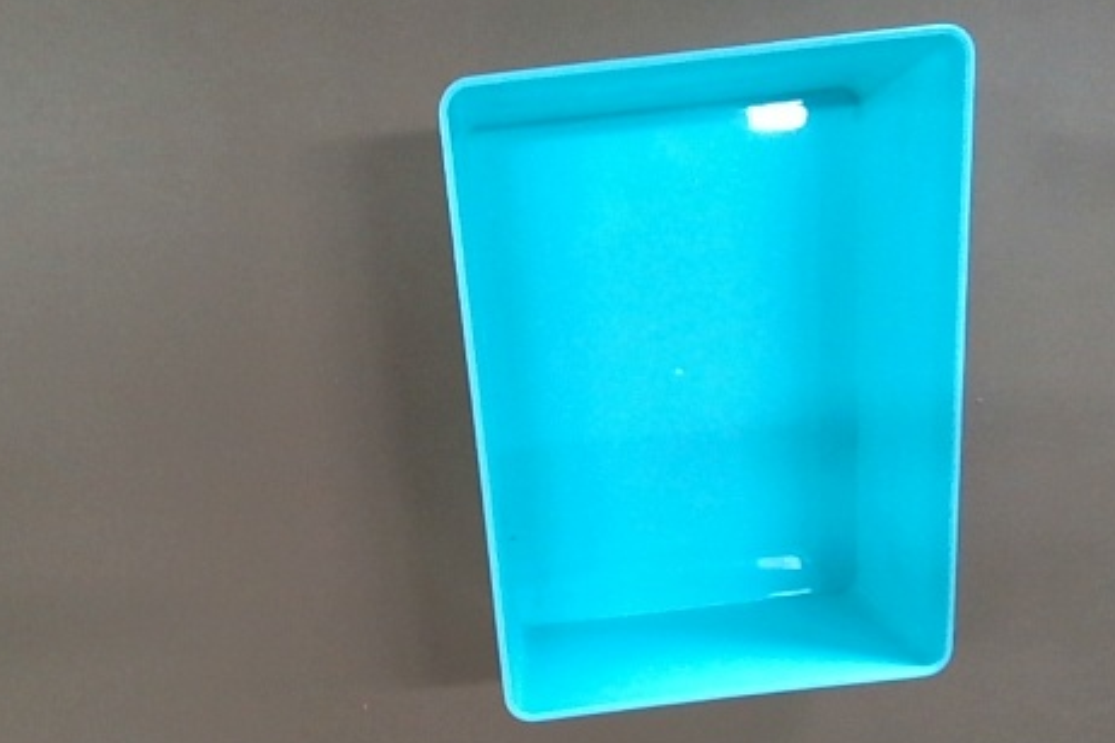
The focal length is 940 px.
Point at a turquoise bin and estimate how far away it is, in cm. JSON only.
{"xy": [710, 242], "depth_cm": 53.0}
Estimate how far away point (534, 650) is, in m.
0.569
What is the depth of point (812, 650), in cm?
52.4
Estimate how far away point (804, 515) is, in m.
0.575
